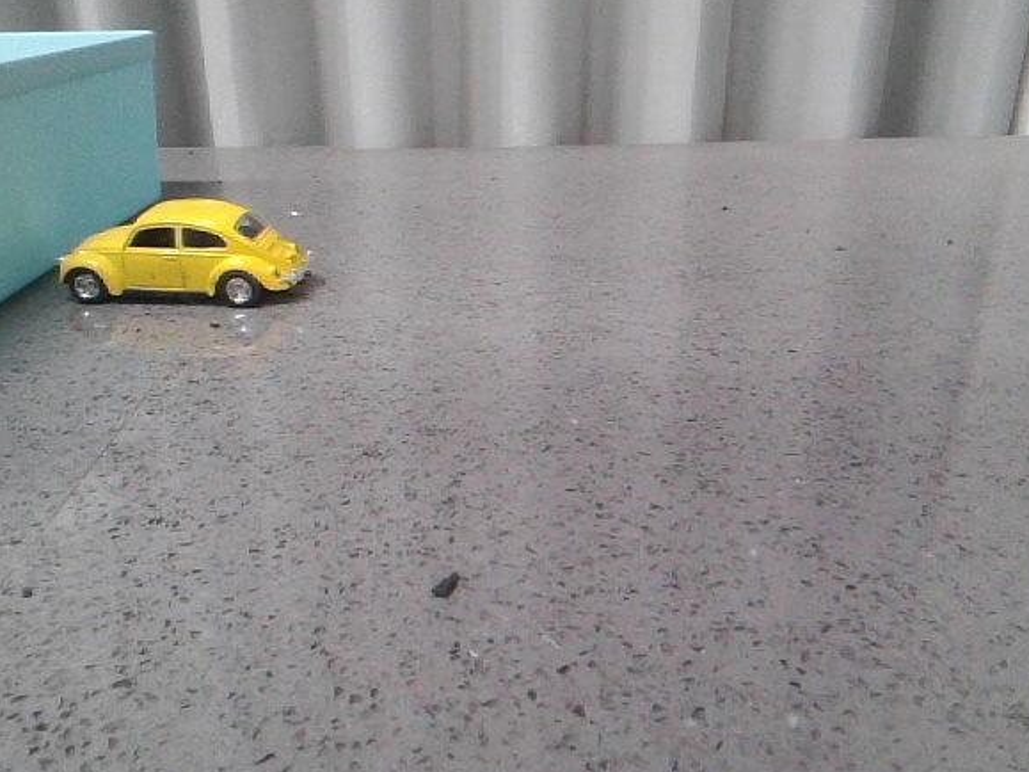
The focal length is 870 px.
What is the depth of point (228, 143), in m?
0.725
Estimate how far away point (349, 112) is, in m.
0.737
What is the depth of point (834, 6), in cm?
69.1
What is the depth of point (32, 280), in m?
0.411
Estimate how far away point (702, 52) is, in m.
0.700
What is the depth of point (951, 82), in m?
0.718
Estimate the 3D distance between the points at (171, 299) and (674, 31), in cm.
47.9
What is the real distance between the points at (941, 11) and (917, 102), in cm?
7.3
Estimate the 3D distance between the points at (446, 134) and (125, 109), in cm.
33.2
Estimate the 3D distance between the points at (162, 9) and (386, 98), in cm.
23.2
